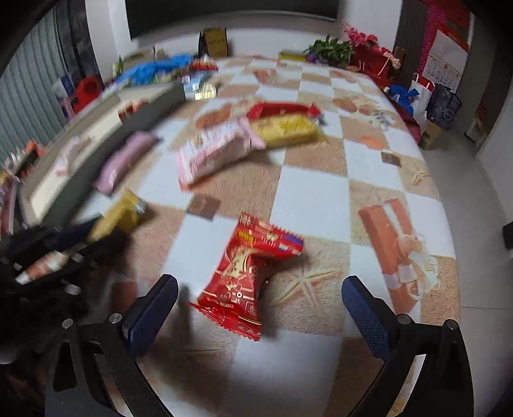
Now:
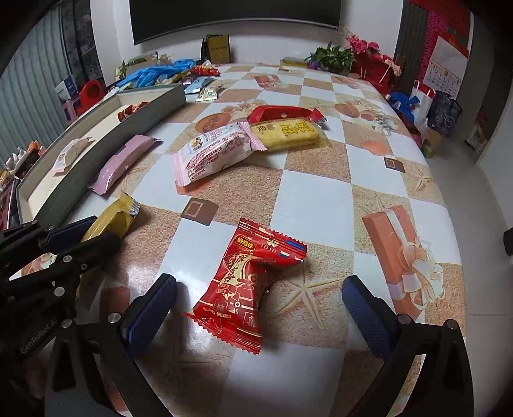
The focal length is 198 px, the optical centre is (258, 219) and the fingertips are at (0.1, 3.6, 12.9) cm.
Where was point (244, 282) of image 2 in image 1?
[245, 274]
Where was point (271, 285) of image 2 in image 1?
[271, 275]
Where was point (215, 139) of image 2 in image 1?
[216, 136]
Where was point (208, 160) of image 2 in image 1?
[209, 158]
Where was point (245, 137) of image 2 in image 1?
[244, 135]
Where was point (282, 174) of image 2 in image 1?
[281, 170]
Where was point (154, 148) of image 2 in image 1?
[155, 146]
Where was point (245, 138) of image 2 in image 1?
[245, 135]
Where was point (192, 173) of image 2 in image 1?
[194, 170]
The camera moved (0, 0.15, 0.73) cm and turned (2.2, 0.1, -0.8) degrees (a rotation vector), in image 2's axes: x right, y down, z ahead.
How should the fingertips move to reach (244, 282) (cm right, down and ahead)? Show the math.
Same point in image 1: (245, 274)
Lens distortion: small
Without the rotation = (245, 274) rotated by (-2.2, -0.1, 0.8) degrees = (244, 282)
Disparity in x = 244 − 244 = 0 px, too small to triangulate
Depth by eye ≈ 8.8 cm
Right of the camera = (x − centre x) × depth / focal length = (244 − 258) × 8.8 / 198 = -0.6 cm
Down from the camera = (y − centre y) × depth / focal length = (282 − 219) × 8.8 / 198 = 2.8 cm
From the fingertips = (right, down, depth) − fingertips = (-0.6, 2.8, 8.8) − (0.1, 3.6, 12.9) = (-0.7, -0.8, -4.1) cm
Would closing now pinch that exact spot? maybe
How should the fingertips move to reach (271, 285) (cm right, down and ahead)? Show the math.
Same point in image 1: (271, 275)
Lens distortion: small
Without the rotation = (271, 275) rotated by (-2.2, -0.1, 0.8) degrees = (270, 283)
Disparity in y = 283 − 285 = -2 px, too small to triangulate
Depth by eye ≈ 11.2 cm
Right of the camera ≈ 0.7 cm
Down from the camera ≈ 3.9 cm
From the fingertips = (right, down, depth) − fingertips = (0.7, 3.9, 11.2) − (0.1, 3.6, 12.9) = (0.6, 0.3, -1.7) cm
Would closing now pinch that exact spot? yes
